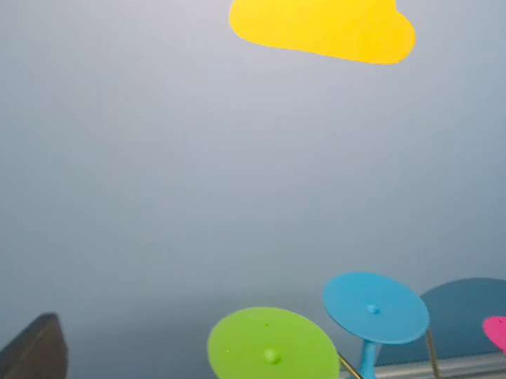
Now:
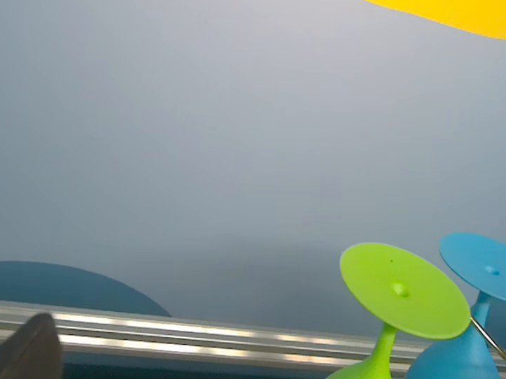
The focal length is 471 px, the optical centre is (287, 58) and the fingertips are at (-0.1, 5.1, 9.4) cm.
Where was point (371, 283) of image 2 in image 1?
[238, 357]
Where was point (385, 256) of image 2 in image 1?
[260, 321]
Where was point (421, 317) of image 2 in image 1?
out of view
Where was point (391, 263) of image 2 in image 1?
[266, 328]
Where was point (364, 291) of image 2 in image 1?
[229, 368]
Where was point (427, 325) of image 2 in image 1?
out of view
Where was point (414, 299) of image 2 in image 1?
[285, 364]
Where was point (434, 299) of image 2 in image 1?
[305, 361]
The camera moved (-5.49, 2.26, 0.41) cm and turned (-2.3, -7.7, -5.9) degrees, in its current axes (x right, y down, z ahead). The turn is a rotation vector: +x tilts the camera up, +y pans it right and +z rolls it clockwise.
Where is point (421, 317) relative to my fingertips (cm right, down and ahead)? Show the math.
Match in image 1: out of view, so can't triangulate
Depth by eye ≈ 23.4 cm
Right of the camera ≈ 6.7 cm
Down from the camera ≈ 11.9 cm
Offset = (right, down, depth) − fingertips = (6.7, 11.9, 23.4) − (-0.1, 5.1, 9.4) = (6.8, 6.8, 14.0) cm
If I closed now, would that point be between the fingertips? no
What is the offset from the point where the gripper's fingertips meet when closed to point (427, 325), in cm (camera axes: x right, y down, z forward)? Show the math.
Match in image 1: out of view, so can't triangulate
Depth by eye ≈ 22.9 cm
Right of the camera ≈ 6.9 cm
Down from the camera ≈ 12.0 cm
Offset = (right, down, depth) − fingertips = (6.9, 12.0, 22.9) − (-0.1, 5.1, 9.4) = (7.0, 6.9, 13.5) cm
If I closed now, would that point be between the fingertips? no
